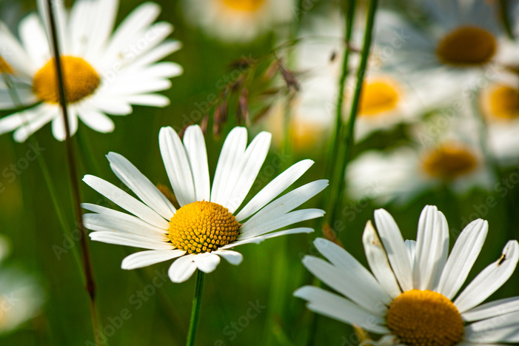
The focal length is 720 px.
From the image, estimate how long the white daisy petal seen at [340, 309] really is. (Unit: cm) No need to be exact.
2 centimetres.
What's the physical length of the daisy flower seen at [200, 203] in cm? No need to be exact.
5 centimetres.
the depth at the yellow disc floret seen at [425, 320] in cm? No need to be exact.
13 centimetres.
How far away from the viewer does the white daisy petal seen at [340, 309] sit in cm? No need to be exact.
13 centimetres.
